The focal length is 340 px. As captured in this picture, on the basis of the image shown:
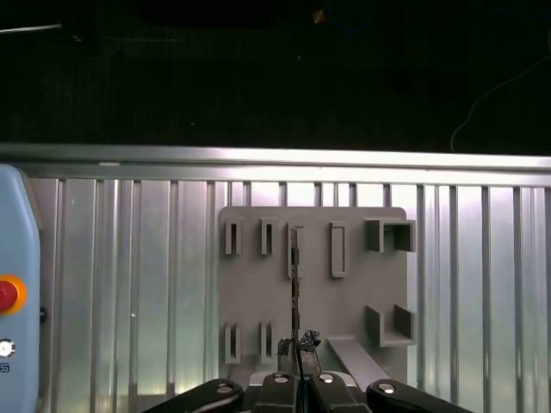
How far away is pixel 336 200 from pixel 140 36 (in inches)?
43.82

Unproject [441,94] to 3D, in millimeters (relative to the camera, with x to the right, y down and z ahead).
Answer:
(612, -430, 1241)

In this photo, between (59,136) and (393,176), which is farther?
(59,136)

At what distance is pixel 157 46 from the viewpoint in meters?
1.17

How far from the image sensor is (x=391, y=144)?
1.22 meters

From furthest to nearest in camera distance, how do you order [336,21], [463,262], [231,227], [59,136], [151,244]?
[336,21], [59,136], [463,262], [151,244], [231,227]

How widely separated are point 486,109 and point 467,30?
1.005 ft

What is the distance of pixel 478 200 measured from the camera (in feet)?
1.30

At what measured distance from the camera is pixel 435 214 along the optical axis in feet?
1.29

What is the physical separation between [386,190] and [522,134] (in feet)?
4.01

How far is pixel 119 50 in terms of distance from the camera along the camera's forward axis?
1.16m

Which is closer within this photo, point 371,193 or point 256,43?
point 371,193

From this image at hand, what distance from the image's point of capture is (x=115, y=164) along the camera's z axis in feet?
1.21

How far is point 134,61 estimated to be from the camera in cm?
116.1

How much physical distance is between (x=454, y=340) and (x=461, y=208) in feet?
0.50

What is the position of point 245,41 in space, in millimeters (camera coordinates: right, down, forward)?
(-100, -596, 1192)

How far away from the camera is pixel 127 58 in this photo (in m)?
1.16

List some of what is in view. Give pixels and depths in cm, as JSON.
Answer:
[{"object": "grey plastic fixture plate", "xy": [349, 301], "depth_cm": 37.3}, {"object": "ribbed metal counter", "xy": [128, 284], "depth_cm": 36.4}]
